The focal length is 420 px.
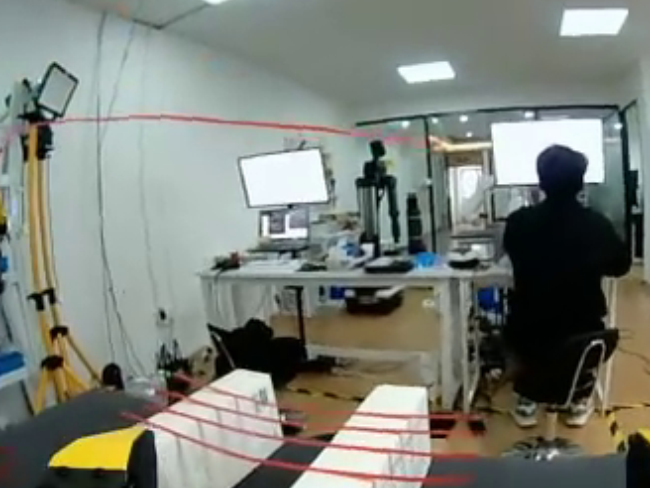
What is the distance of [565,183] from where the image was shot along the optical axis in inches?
53.00

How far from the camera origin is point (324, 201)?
2684mm

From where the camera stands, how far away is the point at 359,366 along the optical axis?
277.0 cm

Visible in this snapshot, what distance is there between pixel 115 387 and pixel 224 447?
187.2 centimetres

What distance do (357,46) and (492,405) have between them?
3.426 m

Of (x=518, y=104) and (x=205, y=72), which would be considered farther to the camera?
(x=518, y=104)

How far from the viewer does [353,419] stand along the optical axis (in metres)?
0.401

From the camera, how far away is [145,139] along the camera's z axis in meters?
2.904

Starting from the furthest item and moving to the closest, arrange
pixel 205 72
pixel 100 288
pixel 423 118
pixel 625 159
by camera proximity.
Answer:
pixel 423 118, pixel 625 159, pixel 205 72, pixel 100 288

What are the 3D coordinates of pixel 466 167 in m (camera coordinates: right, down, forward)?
(2.056, -1.139, 5.825)

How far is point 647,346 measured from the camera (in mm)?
2198

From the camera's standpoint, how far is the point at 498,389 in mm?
2117

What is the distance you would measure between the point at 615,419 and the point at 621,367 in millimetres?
653

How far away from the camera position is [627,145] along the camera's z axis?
4478 millimetres

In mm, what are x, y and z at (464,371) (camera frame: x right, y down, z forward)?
(677, 634, 1912)

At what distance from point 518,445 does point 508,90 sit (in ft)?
17.024

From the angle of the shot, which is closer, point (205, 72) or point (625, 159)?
point (205, 72)

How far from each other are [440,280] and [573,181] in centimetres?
77.2

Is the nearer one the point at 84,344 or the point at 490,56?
the point at 84,344

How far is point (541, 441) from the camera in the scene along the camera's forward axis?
149.2cm

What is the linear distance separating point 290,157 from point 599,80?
439.8 centimetres

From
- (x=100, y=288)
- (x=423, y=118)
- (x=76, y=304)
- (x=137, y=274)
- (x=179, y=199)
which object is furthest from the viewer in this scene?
(x=423, y=118)

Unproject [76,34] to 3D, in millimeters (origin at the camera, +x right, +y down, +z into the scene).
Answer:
(-1760, -1405, 2225)
